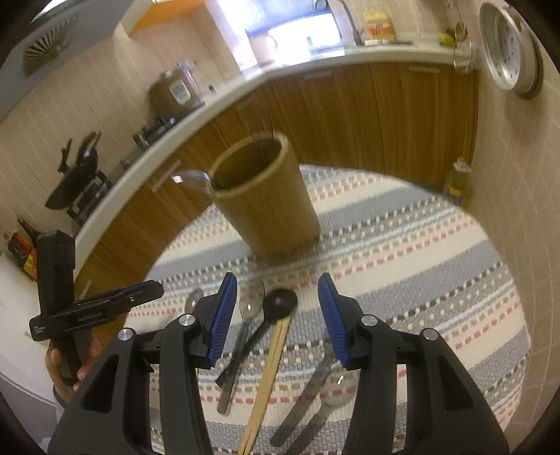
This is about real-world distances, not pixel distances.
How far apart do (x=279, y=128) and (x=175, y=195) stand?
2.264 feet

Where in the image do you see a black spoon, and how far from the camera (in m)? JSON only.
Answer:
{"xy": [278, 303], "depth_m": 0.223}

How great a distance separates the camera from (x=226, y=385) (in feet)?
0.60

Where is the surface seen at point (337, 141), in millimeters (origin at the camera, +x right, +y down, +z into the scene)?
(321, -465, 1080)

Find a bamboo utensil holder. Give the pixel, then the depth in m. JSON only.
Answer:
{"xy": [266, 203], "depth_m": 0.187}

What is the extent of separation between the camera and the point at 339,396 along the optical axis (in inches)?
5.77

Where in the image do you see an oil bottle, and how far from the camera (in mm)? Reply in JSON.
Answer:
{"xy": [455, 182], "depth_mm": 760}

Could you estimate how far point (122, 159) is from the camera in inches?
34.91

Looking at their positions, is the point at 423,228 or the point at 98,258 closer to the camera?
the point at 423,228

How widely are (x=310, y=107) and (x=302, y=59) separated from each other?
0.27 metres

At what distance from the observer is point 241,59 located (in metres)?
1.18

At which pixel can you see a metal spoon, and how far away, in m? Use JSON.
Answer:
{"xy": [250, 308], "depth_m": 0.236}

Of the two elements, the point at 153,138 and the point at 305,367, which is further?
the point at 153,138

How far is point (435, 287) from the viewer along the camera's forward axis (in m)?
0.17

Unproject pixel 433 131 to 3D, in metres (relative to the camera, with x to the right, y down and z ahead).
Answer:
(0.728, -0.450, 0.746)

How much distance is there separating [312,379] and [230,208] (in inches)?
7.06

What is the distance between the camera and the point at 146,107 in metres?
0.92

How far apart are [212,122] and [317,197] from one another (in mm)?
620

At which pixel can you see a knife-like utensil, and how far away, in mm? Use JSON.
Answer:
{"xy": [305, 403], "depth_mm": 152}

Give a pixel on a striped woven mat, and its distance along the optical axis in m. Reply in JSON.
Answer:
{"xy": [403, 252], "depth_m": 0.212}

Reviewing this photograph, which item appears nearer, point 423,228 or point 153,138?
point 423,228

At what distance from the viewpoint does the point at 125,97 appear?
0.79m

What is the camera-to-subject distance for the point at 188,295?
0.28 m
